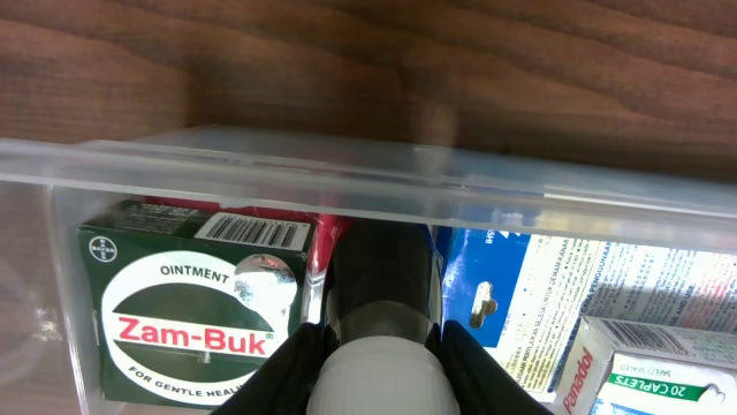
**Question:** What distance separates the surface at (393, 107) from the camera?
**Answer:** The surface at (393, 107) sits about 0.154 metres away.

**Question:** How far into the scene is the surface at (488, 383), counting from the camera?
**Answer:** The camera is 0.065 metres from the surface at (488, 383).

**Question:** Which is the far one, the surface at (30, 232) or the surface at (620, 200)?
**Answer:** That would be the surface at (30, 232).

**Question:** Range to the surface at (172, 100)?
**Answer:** Estimated at 0.151 metres.

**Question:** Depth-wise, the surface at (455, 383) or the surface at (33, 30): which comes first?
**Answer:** Pretty sure it's the surface at (455, 383).

